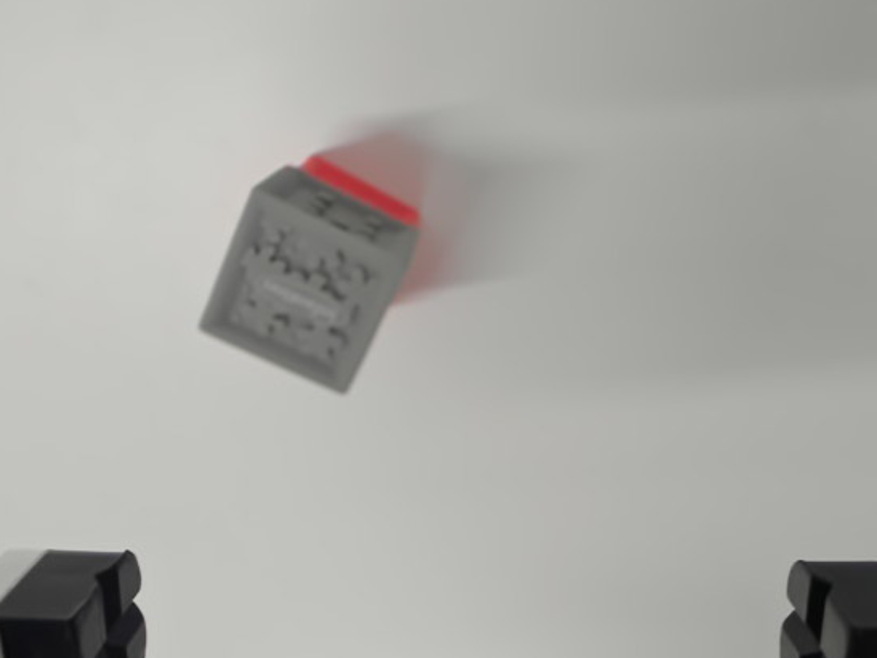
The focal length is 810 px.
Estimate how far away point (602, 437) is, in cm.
41.0
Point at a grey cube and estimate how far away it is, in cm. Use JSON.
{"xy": [315, 268], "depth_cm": 27.6}
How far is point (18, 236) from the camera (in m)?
0.374
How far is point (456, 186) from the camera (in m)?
0.366
